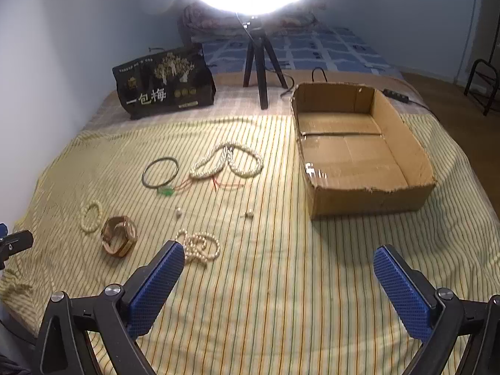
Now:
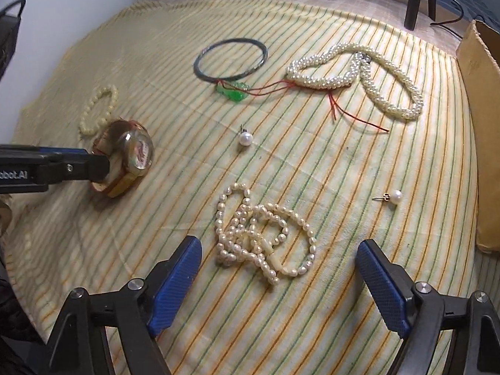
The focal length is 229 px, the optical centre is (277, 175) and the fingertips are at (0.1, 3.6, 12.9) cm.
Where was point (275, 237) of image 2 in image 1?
[202, 245]
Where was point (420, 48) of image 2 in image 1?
[266, 124]
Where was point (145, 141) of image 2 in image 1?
[132, 224]
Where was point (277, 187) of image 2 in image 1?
[197, 226]
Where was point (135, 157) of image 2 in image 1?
[130, 232]
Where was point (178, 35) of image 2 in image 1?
[125, 161]
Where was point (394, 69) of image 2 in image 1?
[246, 148]
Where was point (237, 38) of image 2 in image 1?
[160, 158]
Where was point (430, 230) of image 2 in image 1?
[274, 221]
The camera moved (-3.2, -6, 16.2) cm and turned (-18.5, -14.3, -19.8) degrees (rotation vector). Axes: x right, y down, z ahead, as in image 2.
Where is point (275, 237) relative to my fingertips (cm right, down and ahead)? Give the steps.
Same point in image 1: (202, 245)
Lens distortion: small
Without the rotation = (202, 245) rotated by (18.5, 14.3, 19.8) degrees = (257, 151)
Shift in y = 151 - 237 = -86 px
Pixels from centre = 151 - 175 = -24 px
Depth = (focal length * move down - pixels from centre * move ahead) / shift = (229 * (-6) - (-24) * 16.2) / (-86) = (-1374 - (-388.8)) / (-86) = -985.2 / (-86) = 11.5 cm
Right of the camera = (x - centre x) * depth / focal length = (275 - 277) * 11.5 / 229 = -0.1 cm
Down from the camera = (y - centre y) * depth / focal length = (237 - 175) * 11.5 / 229 = 3.1 cm
Offset = (right, down, depth) - fingertips = (-0.1, 3.1, 11.5) - (0.1, 3.6, 12.9) = (-0.2, -0.5, -1.4) cm
If I closed now, would that point be between the fingertips? yes
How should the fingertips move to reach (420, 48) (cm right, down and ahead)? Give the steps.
Same point in image 1: (266, 124)
Lens distortion: too large to triangulate
Estimated depth ~ 19.3 cm
Right of the camera ~ 16.2 cm
Down from the camera ~ -14.5 cm
Offset = (right, down, depth) - fingertips = (16.2, -14.5, 19.3) - (0.1, 3.6, 12.9) = (16.1, -18.1, 6.4) cm
If I closed now, would that point be between the fingertips? no
